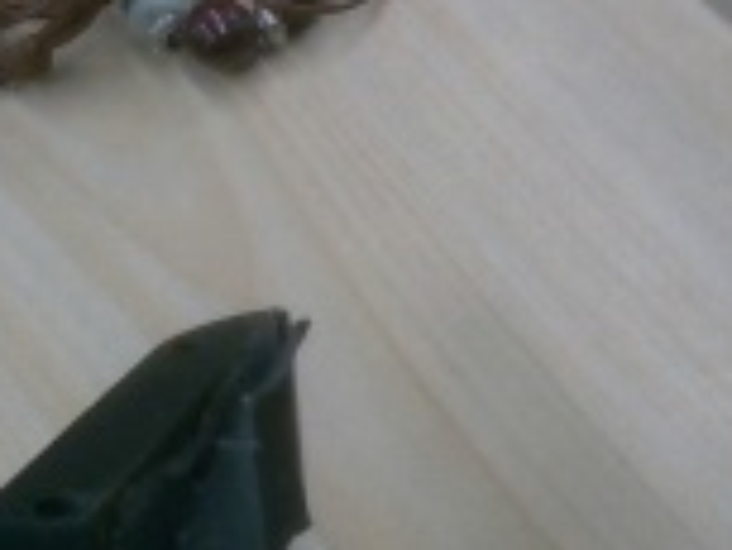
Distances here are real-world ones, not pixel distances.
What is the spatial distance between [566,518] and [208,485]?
2.18 inches

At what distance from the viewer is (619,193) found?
0.133 meters

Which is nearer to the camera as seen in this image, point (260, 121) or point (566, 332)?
point (566, 332)

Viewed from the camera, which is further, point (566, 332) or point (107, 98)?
point (107, 98)

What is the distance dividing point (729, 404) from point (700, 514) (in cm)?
1.4

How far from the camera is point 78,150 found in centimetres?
15.5

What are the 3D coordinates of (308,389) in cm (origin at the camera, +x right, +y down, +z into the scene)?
(-0.6, 1.4, 13.3)

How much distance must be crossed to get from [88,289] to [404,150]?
0.147ft

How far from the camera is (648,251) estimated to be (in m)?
0.129

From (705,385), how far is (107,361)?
0.247ft

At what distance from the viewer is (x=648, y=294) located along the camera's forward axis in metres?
0.127

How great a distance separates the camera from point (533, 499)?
0.396 feet

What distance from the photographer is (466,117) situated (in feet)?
0.469

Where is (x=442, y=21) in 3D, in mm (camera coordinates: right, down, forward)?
(11, -36, 150)

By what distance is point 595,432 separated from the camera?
12.2 cm

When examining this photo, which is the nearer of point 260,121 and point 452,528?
point 452,528

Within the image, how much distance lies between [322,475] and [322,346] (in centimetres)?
1.6

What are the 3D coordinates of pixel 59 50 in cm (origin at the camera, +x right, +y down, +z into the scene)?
(-4.3, -3.2, 16.3)

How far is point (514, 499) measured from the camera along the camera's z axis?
121mm

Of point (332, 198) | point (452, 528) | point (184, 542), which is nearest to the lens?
point (184, 542)

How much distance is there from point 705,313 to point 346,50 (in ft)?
0.209

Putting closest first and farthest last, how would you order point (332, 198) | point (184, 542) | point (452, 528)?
point (184, 542) → point (452, 528) → point (332, 198)

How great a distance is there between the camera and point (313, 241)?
14.1cm
